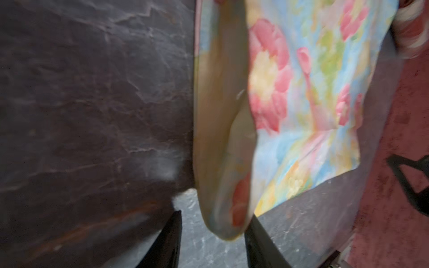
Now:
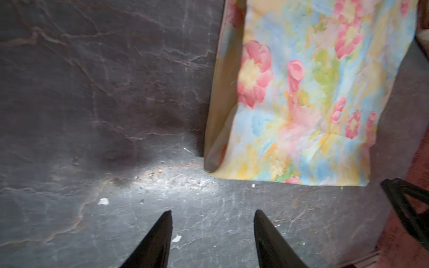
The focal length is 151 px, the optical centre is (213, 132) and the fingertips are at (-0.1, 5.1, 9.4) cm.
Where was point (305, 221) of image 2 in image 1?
[298, 227]
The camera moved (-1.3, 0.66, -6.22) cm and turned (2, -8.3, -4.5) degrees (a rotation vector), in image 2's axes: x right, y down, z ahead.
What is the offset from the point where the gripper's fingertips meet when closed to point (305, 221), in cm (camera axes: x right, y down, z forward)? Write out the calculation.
Same point in image 1: (298, 227)
Lens distortion: small
With the camera's turn undone = (298, 227) rotated by (-2, 8.3, 4.5) degrees = (323, 253)
Shift in y = 253 - 221 = 32 px
Pixels from centre = 253 - 132 = 121 px
Depth = (focal length * move down - pixels from centre * move ahead) / shift = (151 * 0.66 - 121 * (-6.22)) / 32 = (99.66 - (-752.62)) / 32 = 852.28 / 32 = 26.6 cm
Right of the camera ≈ 16.3 cm
Down from the camera ≈ 14.5 cm
Offset = (right, down, depth) - fingertips = (16.3, 14.5, 26.6) - (-0.1, 5.1, 9.4) = (16.4, 9.4, 17.2) cm
Between the fingers? no
